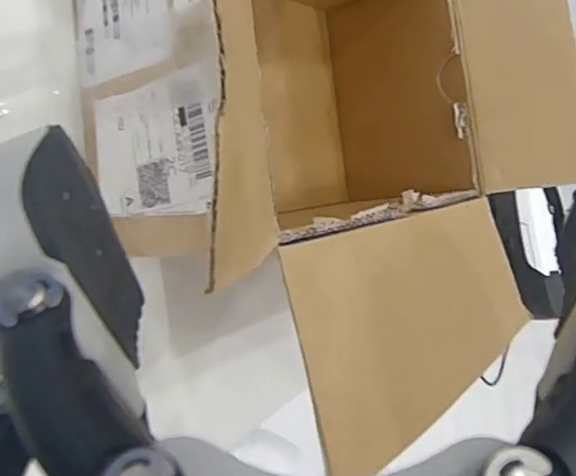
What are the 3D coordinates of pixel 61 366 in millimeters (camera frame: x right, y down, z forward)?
(-32, 18, 80)

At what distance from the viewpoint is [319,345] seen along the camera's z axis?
0.280m

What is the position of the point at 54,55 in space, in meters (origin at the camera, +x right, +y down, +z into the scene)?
(-0.156, -0.120, 0.342)

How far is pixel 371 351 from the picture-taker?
31.4 cm

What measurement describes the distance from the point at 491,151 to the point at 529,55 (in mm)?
104

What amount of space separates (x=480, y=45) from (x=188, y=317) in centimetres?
35.7

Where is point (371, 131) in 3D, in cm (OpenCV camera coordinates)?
(8.8, -11.1, 54.0)

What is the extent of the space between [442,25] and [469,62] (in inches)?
1.77

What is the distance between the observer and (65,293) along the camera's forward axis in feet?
0.283

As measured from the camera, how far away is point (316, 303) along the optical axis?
28.1 centimetres

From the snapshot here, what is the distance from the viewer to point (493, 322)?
1.424 ft

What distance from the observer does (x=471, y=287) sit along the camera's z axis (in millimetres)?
420

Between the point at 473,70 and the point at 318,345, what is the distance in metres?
0.325

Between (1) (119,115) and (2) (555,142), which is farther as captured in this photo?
(2) (555,142)

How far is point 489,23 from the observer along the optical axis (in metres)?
0.465

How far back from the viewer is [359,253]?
0.315 meters

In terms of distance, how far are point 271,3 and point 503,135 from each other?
0.263m

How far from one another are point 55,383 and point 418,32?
49.0cm

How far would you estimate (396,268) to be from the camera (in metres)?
0.344
